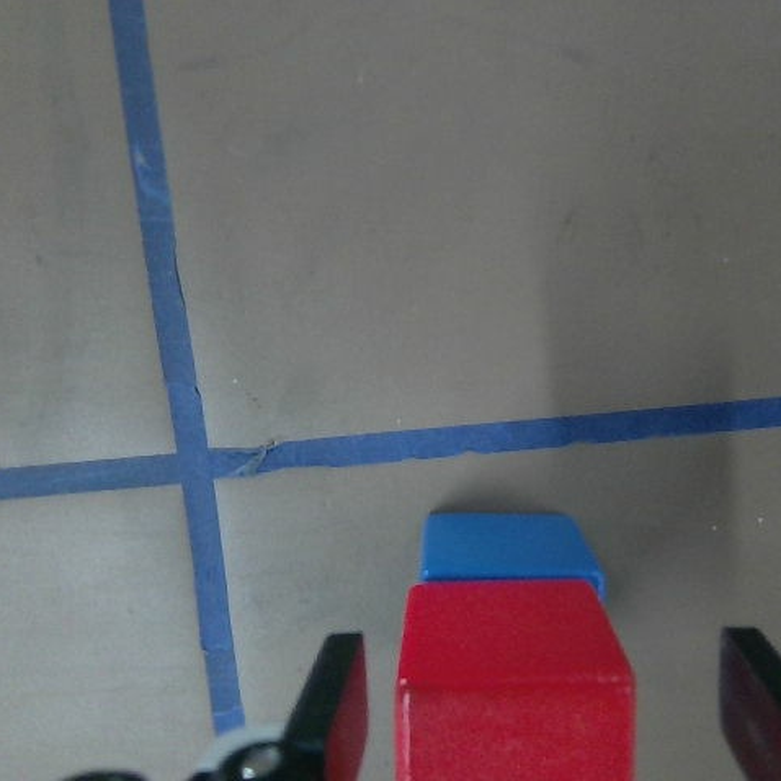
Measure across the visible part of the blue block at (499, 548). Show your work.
Physical size ≈ 4.9 cm
Endpoints: (424, 541), (593, 558)
Size in the image = √((593 − 424)² + (558 − 541)²) = 170 px
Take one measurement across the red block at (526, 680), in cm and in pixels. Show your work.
Physical size ≈ 4.8 cm
Endpoints: (399, 680), (633, 680)
Size in the image = 633 − 399 = 234 px
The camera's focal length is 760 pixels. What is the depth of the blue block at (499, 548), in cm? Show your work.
Depth = focal length × physical size / size in the image = 760 × 4.9 / 170 = 21.9 cm
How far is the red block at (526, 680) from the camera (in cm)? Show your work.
Depth = focal length × physical size / size in the image = 760 × 4.8 / 234 = 15.6 cm
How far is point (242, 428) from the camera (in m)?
0.24
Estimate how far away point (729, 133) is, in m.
0.23
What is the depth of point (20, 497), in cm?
24.0
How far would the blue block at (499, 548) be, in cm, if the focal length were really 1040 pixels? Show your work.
Depth = focal length × physical size / size in the image = 1040 × 4.9 / 170 = 30.0 cm
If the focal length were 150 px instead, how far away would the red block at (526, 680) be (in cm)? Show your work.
Depth = focal length × physical size / size in the image = 150 × 4.8 / 234 = 3.1 cm
